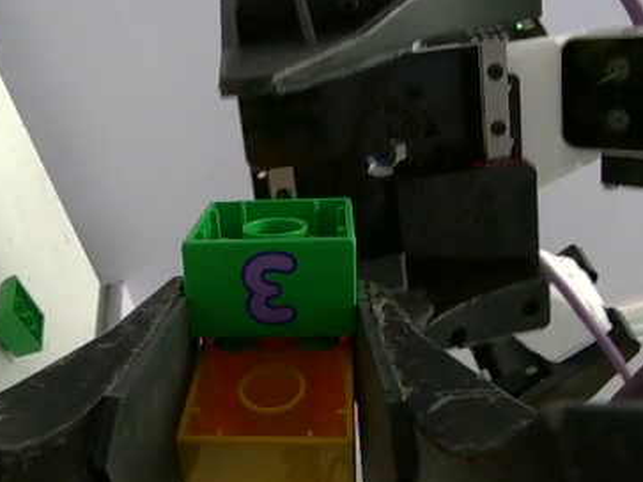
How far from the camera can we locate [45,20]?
2.079 ft

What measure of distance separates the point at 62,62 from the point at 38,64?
23mm

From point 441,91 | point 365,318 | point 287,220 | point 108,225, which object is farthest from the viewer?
point 108,225

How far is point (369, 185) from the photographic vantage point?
255mm

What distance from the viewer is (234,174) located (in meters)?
0.777

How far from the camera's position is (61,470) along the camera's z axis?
63 millimetres

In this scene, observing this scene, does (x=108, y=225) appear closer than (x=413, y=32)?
No

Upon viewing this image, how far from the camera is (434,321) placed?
0.231 meters

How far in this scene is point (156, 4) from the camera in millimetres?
649

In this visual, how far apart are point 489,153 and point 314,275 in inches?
5.72

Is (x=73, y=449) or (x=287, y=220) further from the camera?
(x=287, y=220)

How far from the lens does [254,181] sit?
25.3 centimetres

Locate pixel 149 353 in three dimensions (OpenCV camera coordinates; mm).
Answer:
(-25, 16, 100)

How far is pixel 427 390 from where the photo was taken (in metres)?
0.087

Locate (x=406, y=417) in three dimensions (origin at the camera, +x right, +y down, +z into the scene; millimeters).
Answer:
(9, 19, 78)

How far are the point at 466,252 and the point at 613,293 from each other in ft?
2.724

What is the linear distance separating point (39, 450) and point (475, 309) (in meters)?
0.196

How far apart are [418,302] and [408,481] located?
0.159m

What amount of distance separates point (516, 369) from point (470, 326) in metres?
0.316

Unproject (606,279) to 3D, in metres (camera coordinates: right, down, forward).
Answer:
(0.396, 0.052, 0.978)

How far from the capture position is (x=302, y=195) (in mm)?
252

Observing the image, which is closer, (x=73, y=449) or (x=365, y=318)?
(x=73, y=449)

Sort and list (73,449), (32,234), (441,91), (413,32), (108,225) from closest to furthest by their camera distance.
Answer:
1. (73,449)
2. (413,32)
3. (441,91)
4. (32,234)
5. (108,225)
